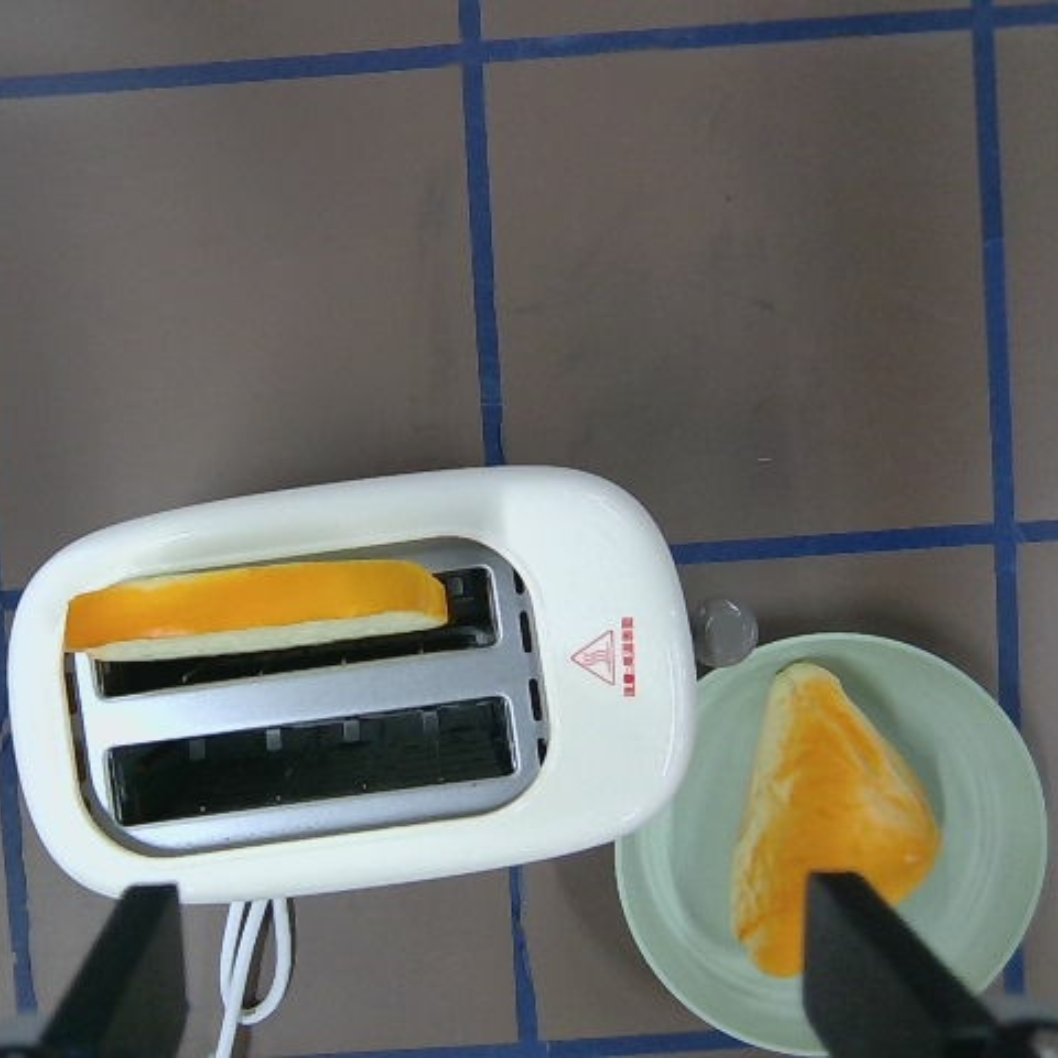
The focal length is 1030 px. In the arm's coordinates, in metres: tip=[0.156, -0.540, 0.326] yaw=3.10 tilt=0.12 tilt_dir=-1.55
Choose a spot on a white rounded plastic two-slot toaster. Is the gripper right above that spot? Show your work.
White rounded plastic two-slot toaster: at (516, 732)
Where the gripper would land: (453, 710)
Offset right in the picture ≈ 0.019 m
Offset up in the picture ≈ -0.007 m
Picture right, in the arm's axes = (cos(yaw), sin(yaw)) = (cos(3.10), sin(3.10)) = (-0.999, 0.042)
Picture up, in the arm's axes = (-sin(yaw), cos(yaw)) = (-0.042, -0.999)
Move = offset right * picture right + offset up * picture up = 0.019 * (-0.999, 0.042) + (-0.007) * (-0.042, -0.999) = (-0.019, 0.008) m
New position = tip + move = (0.156, -0.540) + (-0.019, 0.008) = (0.137, -0.532) m
Distance to move = sqrt((-0.019)^2 + 0.008^2) = 0.021 m
Lined up (within 0.02 m)? 0.021 >= 0.02, so no
